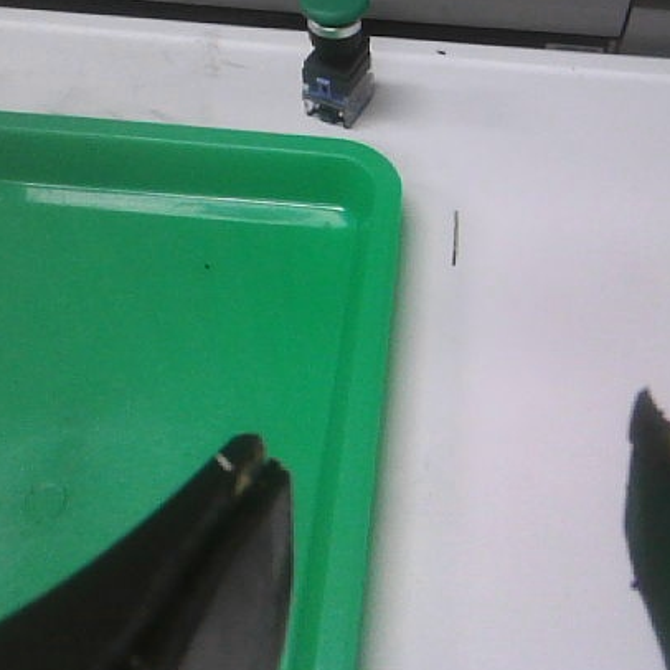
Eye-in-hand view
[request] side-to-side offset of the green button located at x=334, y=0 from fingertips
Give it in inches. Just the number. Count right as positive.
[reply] -2.3
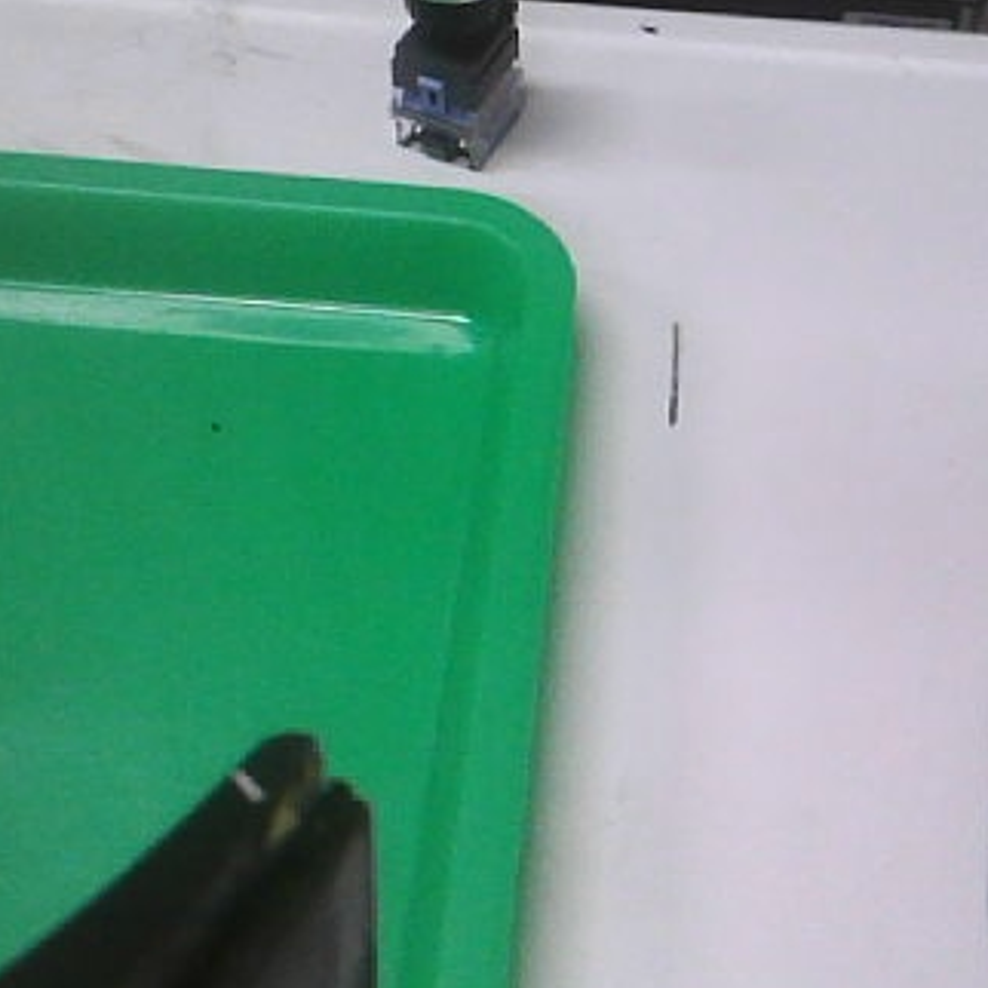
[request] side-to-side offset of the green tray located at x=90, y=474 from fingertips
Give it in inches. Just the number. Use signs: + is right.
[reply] -5.8
